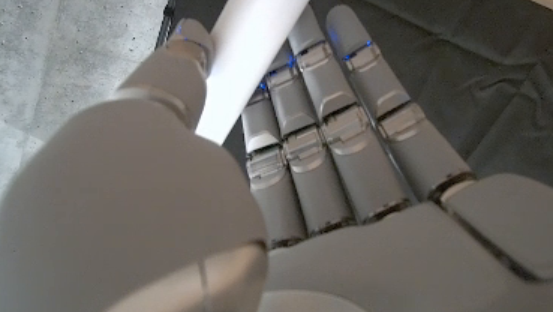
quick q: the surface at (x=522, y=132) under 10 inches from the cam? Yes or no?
No.
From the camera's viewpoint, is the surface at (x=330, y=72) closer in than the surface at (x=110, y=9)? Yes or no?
Yes.
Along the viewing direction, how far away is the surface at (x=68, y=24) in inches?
32.1
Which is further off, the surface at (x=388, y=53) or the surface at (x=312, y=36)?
surface at (x=388, y=53)
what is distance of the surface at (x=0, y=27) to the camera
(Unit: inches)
28.9
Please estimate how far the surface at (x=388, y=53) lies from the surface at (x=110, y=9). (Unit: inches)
28.5
